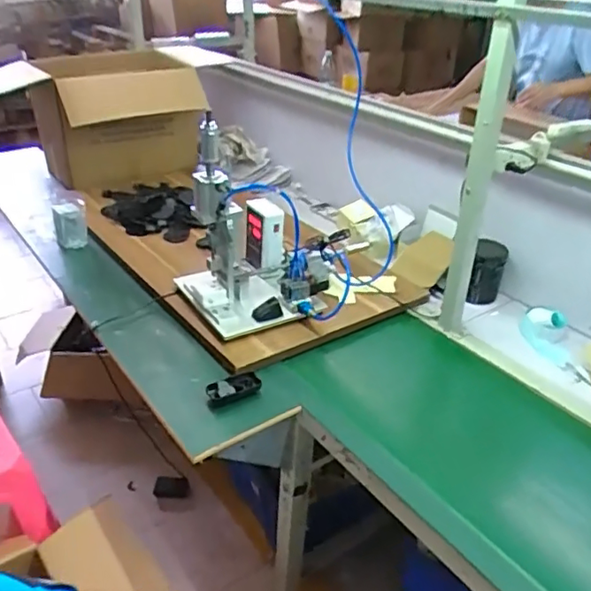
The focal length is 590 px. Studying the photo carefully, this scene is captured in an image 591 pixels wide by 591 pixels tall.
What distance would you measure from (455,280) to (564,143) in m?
0.535

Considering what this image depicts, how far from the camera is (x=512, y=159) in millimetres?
1428

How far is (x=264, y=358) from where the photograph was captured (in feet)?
4.322

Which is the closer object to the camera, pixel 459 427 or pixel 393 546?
pixel 459 427

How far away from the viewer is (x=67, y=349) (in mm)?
2189

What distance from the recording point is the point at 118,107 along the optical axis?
6.668ft

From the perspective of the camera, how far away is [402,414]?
1540 millimetres

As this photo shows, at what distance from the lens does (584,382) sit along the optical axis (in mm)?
1352

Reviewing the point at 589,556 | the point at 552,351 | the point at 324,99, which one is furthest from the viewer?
the point at 324,99

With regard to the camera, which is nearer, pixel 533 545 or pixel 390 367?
pixel 533 545

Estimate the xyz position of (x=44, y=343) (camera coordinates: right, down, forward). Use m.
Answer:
(-0.939, 0.181, 2.216)

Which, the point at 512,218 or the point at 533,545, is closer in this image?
the point at 533,545

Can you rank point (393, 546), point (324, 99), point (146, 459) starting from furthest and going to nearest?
point (324, 99)
point (146, 459)
point (393, 546)

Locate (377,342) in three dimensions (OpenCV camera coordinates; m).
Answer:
(0.212, 0.122, 1.531)

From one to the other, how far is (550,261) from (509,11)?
81.2 cm

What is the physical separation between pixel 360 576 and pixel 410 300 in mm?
807

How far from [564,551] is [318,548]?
2.342ft

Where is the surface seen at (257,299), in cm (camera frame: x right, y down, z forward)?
(-9.9, 1.0, 152.6)

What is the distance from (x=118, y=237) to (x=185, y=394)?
632mm

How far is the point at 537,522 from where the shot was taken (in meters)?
1.235

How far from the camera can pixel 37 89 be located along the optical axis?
195.3 centimetres

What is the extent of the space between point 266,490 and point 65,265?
91.8cm

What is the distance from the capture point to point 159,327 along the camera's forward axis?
1360 mm
